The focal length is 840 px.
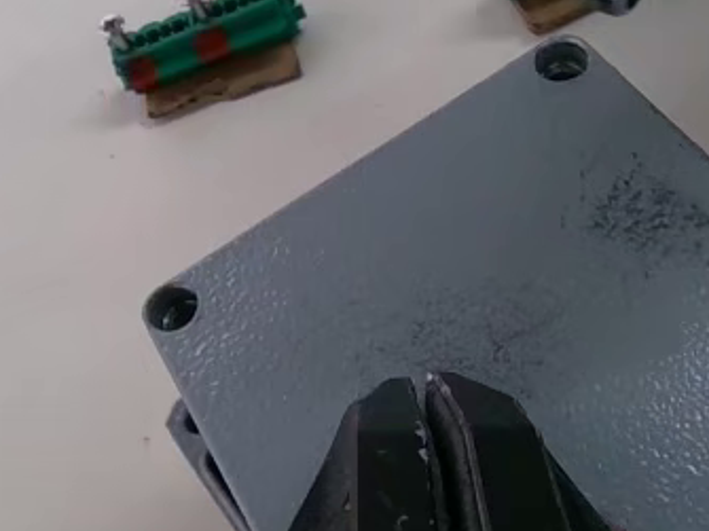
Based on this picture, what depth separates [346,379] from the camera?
112 mm

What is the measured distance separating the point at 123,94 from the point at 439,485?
175mm

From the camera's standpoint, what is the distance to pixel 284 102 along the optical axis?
20.8 cm

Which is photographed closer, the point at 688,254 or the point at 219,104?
the point at 688,254

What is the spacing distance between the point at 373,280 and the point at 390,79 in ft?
0.324

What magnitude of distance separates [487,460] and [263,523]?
0.140 ft

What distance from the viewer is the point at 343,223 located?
0.410 ft

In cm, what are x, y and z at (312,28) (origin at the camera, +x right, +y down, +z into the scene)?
(-1.1, -6.0, 21.8)

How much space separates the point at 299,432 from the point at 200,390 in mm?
17

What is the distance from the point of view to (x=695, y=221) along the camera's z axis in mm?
112

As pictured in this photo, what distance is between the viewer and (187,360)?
0.119 m

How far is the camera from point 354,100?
0.205 m

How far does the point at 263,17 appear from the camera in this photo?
20.3cm

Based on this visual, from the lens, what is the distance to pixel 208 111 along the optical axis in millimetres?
211

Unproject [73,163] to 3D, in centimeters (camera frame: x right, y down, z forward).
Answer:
(-7.1, -2.6, 21.3)

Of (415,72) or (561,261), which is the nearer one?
(561,261)

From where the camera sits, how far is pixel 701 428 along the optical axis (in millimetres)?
98

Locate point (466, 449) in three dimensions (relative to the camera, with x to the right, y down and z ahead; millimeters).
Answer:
(10, 17, 75)
